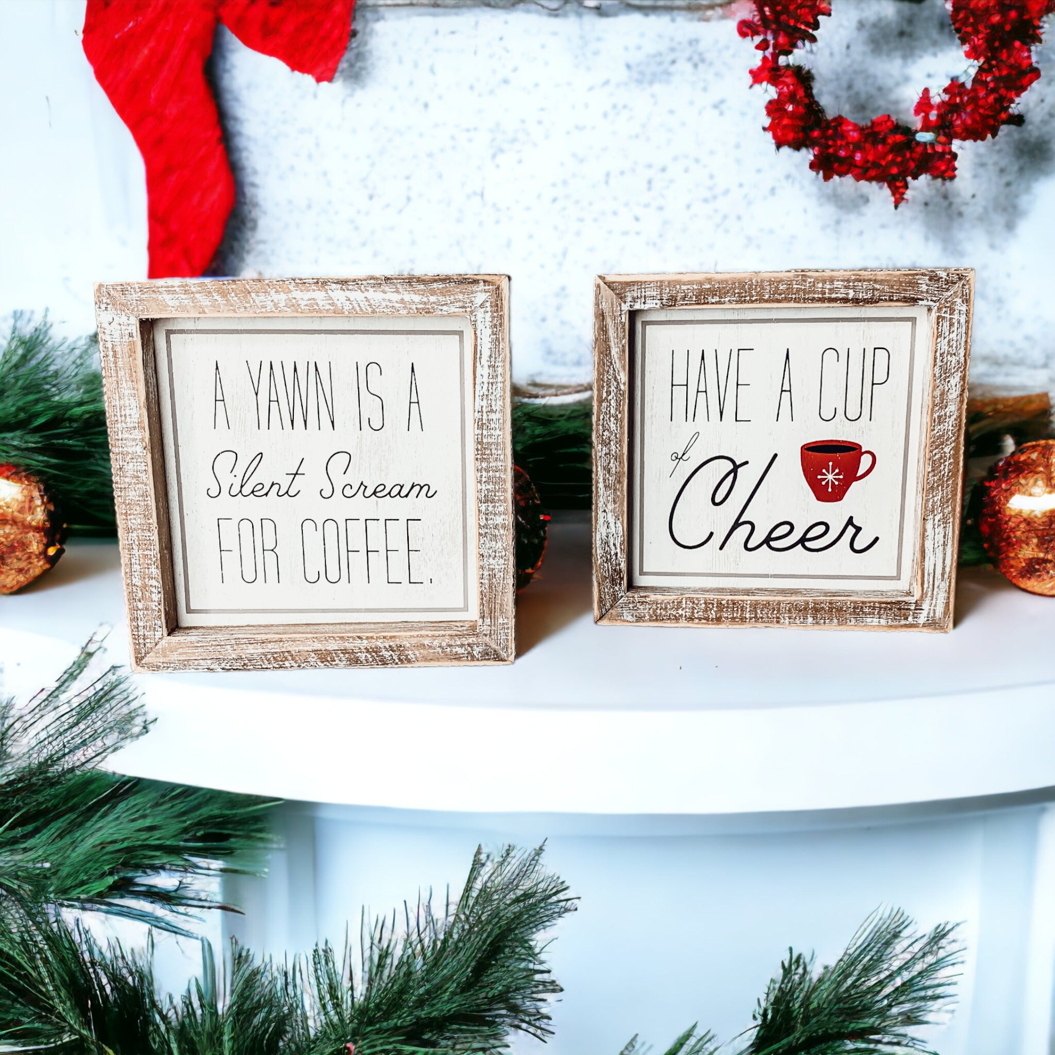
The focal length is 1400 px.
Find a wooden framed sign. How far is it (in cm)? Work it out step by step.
Position in the image: (311, 468)
Endpoints: (102, 361), (514, 576)
Span in pixels = sqrt((514 - 102)^2 + (576 - 361)^2) = 465 px
True span ≈ 20.2 cm
Distance = focal length * true span / span in pixels = 1400 * 20.2 / 465 = 60.8 cm
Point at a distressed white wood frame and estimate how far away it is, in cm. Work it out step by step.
Position in the image: (152, 490)
Endpoints: (104, 376), (512, 579)
Span in pixels = sqrt((512 - 104)^2 + (579 - 376)^2) = 456 px
True span ≈ 19.6 cm
Distance = focal length * true span / span in pixels = 1400 * 19.6 / 456 = 60.2 cm
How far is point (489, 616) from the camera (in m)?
0.611
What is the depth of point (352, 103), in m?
0.740
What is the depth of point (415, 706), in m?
0.571
